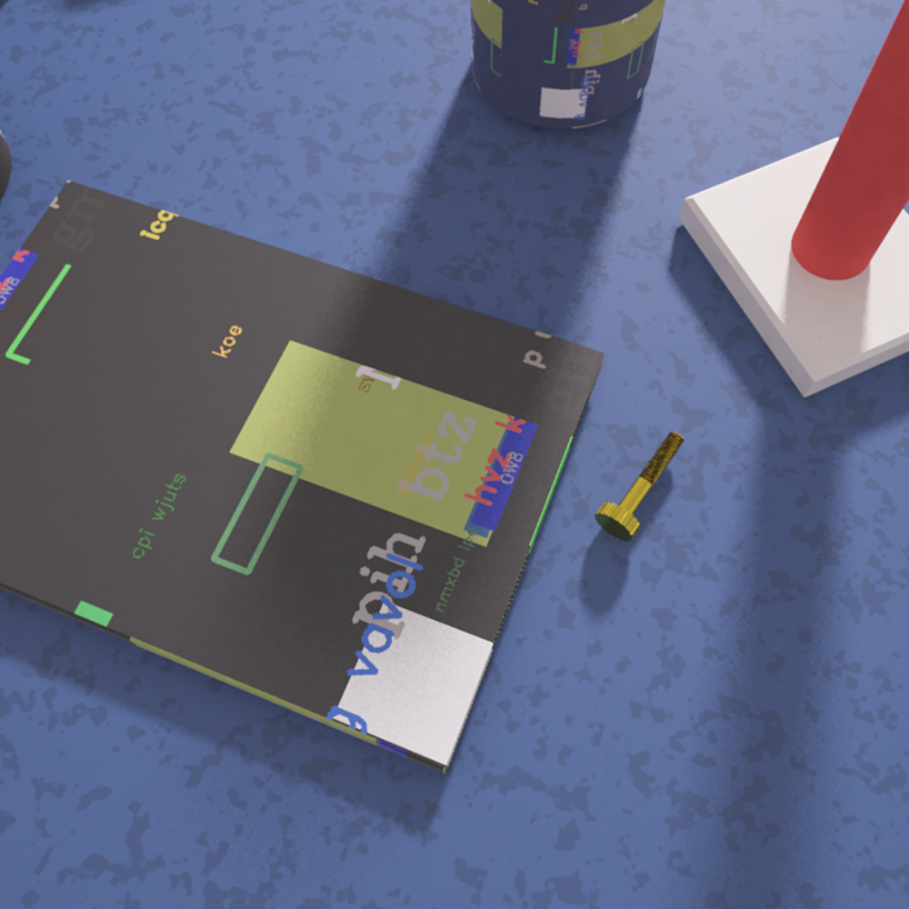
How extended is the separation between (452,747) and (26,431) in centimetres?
18.0

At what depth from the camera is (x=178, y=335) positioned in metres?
0.339

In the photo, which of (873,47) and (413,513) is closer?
(413,513)

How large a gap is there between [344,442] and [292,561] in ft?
0.146

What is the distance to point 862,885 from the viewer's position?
0.268m

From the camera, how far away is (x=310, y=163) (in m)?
0.382

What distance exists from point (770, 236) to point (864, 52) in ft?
0.399

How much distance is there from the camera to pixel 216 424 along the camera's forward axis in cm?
32.4

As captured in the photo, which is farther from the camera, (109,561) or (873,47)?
(873,47)

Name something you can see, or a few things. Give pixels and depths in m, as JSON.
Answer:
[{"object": "bolt", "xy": [623, 514], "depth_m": 0.301}]

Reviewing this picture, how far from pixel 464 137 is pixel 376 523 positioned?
17.3cm

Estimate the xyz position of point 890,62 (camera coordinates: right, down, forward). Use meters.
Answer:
(0.119, -0.107, 0.259)

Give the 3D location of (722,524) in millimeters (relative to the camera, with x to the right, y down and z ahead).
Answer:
(89, 23, 314)

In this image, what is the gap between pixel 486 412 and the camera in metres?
0.323

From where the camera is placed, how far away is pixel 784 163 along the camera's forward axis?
35.7 centimetres

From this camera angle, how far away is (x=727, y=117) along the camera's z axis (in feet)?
1.268

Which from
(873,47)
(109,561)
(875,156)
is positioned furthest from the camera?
(873,47)

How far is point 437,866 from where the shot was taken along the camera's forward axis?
27.3 centimetres
